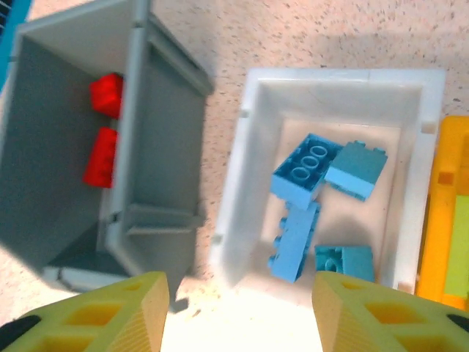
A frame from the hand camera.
Operator: Does the white bin near (388, 109) appear somewhere other than left of the photo's centre?
Robot: Yes
Operator: In which direction, rightward or leftward from the camera, would a sideways sweep of the lime green lego near (456, 286) bring it into contact with the blue brick near (297, 182)?
Robot: Leftward
Operator: From the camera's view, does the lime green lego near (456, 286) add to the count of things on the gripper's left side?
Robot: No
Operator: Which side of the frame should the arm head for if it wants to touch the grey bin near (86, 237): right or left?
Robot: Left
Operator: Sharing only one half of the picture, left or right, which half would mostly show the grey bin near (86, 237)?
Robot: Left
